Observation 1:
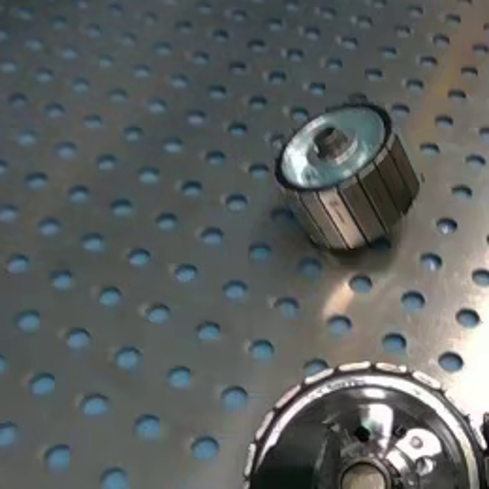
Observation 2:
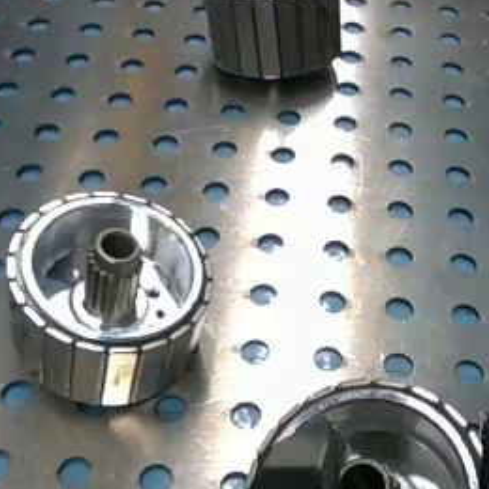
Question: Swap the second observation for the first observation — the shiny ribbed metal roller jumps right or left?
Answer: Right.

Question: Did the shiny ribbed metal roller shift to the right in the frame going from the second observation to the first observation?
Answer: Yes.

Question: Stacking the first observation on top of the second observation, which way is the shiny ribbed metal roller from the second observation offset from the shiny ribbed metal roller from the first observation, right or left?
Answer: Left.

